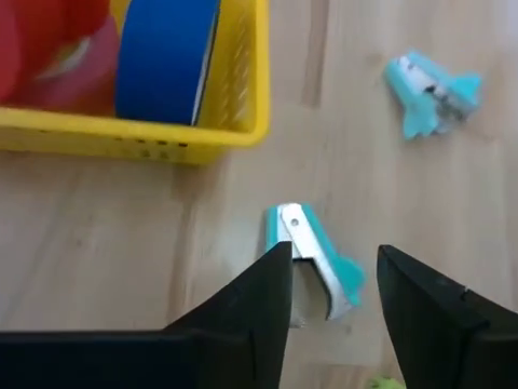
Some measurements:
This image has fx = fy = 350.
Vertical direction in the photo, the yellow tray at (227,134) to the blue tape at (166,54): up.
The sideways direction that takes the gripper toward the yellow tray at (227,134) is left.
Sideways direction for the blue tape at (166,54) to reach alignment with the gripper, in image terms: right.
